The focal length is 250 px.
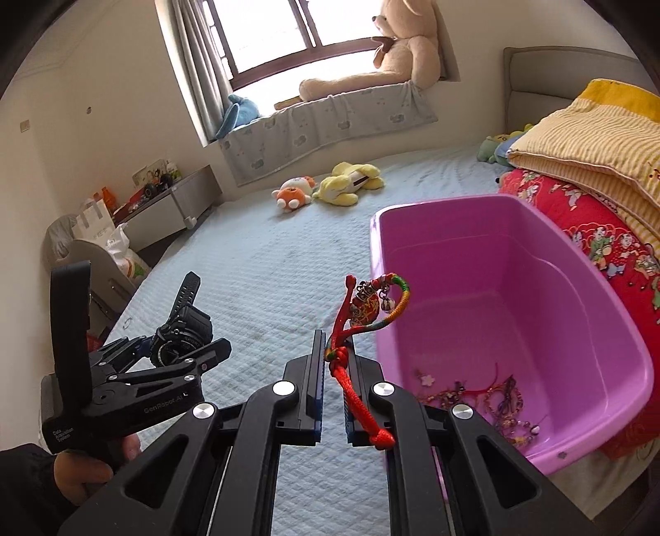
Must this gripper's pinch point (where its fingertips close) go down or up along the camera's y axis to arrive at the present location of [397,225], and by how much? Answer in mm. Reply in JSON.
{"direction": "up", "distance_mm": 120}

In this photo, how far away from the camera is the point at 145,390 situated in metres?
0.12

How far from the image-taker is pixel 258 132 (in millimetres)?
1145

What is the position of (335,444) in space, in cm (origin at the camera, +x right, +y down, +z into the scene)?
(0.5, 22.3, 29.5)

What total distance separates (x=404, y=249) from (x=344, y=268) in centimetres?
21.2

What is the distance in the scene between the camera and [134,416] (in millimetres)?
95

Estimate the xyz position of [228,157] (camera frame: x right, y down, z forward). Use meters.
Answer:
(-0.577, -0.698, 1.221)

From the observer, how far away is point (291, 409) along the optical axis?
2.90 inches

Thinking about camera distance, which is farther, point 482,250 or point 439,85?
point 439,85

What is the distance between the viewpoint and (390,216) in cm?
35.7

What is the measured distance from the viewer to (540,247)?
263 millimetres

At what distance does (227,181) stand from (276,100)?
2.608 feet

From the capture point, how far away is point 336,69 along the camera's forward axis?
1.37 m

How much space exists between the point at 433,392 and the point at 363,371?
0.28 metres

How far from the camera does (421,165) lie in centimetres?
101.4

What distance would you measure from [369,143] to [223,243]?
898mm

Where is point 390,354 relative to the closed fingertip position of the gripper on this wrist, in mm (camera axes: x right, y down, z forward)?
(42, 17, 48)

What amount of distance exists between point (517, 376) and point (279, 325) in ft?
1.45

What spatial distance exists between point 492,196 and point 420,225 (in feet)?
0.42

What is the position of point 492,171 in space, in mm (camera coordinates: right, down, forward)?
(674, -460, 829)

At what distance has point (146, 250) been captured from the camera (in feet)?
3.59

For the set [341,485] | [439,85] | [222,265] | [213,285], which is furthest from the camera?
[439,85]

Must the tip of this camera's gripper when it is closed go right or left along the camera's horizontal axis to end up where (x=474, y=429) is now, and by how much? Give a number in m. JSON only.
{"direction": "right", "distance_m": 0.040}

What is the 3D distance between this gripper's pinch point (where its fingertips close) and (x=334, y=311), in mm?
360

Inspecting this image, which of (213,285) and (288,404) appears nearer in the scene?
(288,404)

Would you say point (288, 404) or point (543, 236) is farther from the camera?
point (543, 236)

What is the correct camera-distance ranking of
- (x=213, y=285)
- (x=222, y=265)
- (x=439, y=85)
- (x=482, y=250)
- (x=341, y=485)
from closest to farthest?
1. (x=341, y=485)
2. (x=482, y=250)
3. (x=213, y=285)
4. (x=222, y=265)
5. (x=439, y=85)
